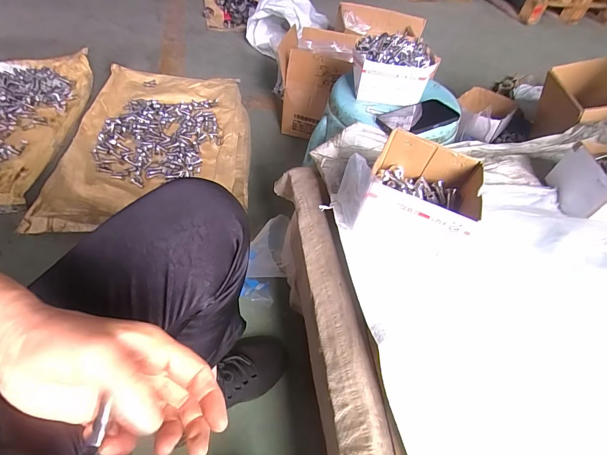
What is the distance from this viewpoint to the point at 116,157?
3.354 ft

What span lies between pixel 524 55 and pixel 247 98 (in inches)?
51.44

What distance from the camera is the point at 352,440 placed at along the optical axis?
33.8 centimetres

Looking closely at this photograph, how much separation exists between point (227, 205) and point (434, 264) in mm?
245

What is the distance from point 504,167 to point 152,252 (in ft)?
1.889

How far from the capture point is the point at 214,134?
1130 mm

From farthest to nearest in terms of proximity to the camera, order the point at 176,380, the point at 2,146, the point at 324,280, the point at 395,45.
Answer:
1. the point at 2,146
2. the point at 395,45
3. the point at 324,280
4. the point at 176,380

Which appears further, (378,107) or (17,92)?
(17,92)

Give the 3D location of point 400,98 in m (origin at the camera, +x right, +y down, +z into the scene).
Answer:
(0.193, -0.258, 0.683)

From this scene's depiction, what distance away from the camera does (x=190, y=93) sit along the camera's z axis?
1.280 m

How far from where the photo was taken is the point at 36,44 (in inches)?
60.38

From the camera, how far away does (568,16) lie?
6.920 feet

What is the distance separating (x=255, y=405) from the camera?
0.623m

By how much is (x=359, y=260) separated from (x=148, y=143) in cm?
90.3

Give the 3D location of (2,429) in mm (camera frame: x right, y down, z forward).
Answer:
(-221, 148, 252)

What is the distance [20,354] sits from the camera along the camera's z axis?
0.189 meters

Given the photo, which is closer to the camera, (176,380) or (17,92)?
(176,380)

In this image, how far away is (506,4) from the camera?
221.3 cm

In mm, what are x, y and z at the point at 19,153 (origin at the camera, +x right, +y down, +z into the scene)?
(-814, -213, 984)

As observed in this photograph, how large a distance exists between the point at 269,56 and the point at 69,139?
36.72 inches

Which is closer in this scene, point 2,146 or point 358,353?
point 358,353

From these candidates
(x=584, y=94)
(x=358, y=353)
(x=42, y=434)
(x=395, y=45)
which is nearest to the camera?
(x=42, y=434)

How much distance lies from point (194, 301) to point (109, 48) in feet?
5.102
